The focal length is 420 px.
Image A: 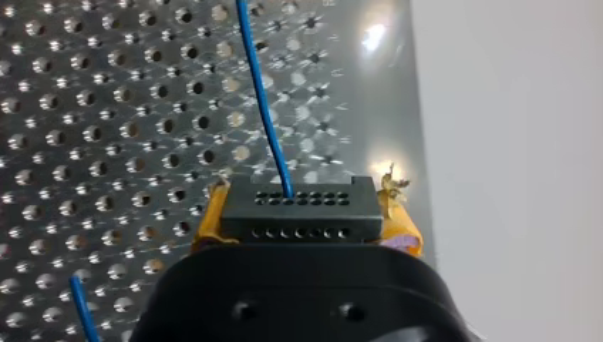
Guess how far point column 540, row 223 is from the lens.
28.5 cm
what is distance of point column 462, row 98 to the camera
27.0 cm
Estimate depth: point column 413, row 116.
26.2 cm
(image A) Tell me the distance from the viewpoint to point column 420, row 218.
26.7 cm
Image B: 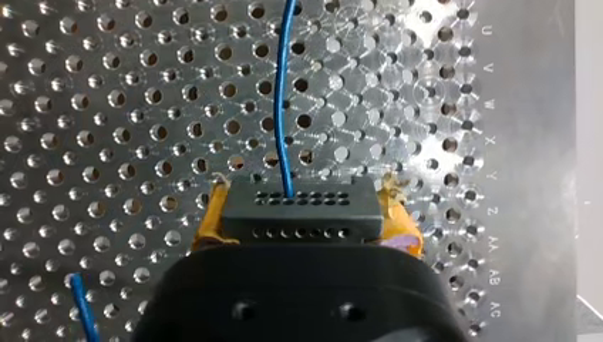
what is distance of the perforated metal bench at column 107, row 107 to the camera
23.3 cm
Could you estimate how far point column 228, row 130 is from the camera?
23.7 cm
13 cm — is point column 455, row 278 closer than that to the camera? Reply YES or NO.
NO
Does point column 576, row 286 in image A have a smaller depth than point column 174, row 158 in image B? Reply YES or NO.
NO
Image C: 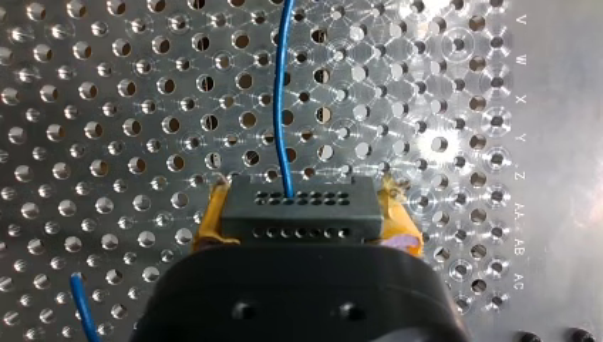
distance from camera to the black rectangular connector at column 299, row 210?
11.1 cm
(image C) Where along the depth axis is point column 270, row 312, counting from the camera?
7.2 cm
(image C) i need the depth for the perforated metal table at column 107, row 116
22.2 cm
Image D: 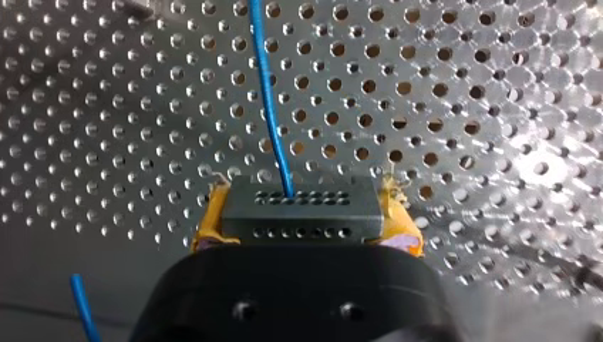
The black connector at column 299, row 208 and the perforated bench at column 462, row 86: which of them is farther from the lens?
the perforated bench
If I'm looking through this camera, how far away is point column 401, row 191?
25.6 cm
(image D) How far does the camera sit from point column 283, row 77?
25.8 cm
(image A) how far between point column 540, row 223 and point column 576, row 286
5.5 cm
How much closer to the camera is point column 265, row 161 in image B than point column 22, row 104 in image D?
5.3 cm
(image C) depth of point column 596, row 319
24.4 cm
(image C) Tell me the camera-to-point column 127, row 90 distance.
22.1 cm
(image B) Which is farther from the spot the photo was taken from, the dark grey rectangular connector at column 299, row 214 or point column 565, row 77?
point column 565, row 77
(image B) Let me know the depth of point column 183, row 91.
23.4 cm
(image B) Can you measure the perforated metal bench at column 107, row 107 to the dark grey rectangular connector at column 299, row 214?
16.9 cm
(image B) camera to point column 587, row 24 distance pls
23.9 cm
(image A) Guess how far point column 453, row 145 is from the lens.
27.2 cm
